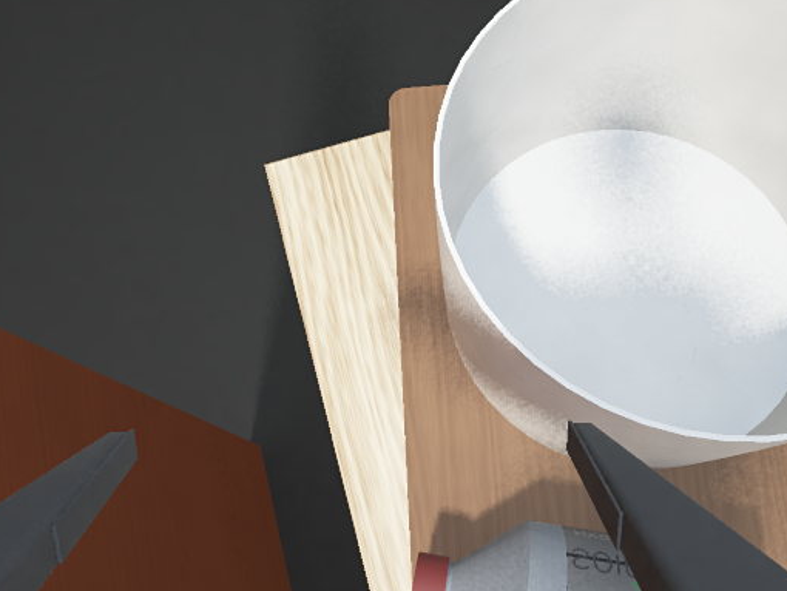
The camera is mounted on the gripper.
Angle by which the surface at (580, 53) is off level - 89 degrees
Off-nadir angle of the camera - 20 degrees
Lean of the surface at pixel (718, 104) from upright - 1 degree
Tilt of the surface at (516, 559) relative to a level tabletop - 52 degrees
